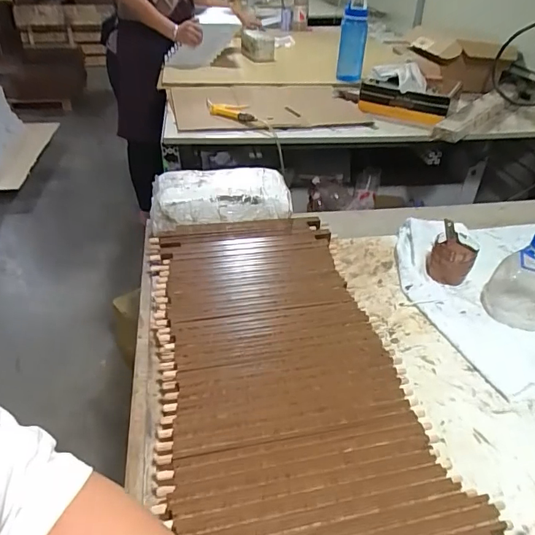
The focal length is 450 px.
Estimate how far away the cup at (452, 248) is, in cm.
75.1
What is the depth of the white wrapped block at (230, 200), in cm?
81.4
